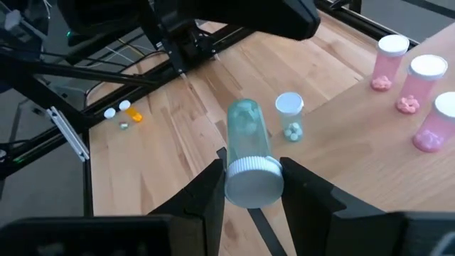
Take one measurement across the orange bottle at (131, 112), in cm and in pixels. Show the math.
Physical size ≈ 6.6 cm
Edge pixels: (121, 102), (140, 121)
Size in the image = √((140 - 121)² + (121 - 102)²) = 27 px
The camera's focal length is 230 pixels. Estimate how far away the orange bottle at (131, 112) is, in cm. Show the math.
Depth = focal length · physical size / size in the image = 230 · 6.6 / 27 = 56.2 cm
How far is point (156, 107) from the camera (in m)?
0.607
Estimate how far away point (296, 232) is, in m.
0.081
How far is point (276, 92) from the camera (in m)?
0.512
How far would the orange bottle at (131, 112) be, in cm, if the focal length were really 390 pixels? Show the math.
Depth = focal length · physical size / size in the image = 390 · 6.6 / 27 = 95.3 cm
